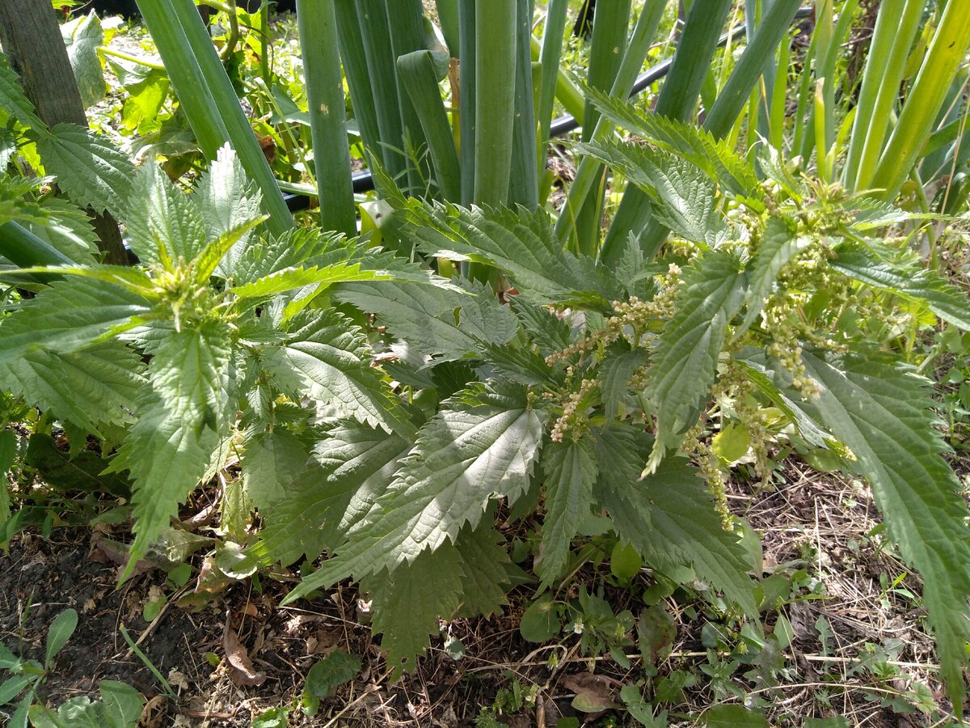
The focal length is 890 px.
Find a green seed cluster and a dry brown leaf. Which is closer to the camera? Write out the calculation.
Green seed cluster: at (627, 319), depth ≈ 41.2 cm
Dry brown leaf: at (238, 659), depth ≈ 54.1 cm
Depths: 41.2 < 54.1
Closer: green seed cluster
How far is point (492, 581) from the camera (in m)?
0.500
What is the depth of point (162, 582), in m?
0.587
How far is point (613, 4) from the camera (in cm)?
56.4
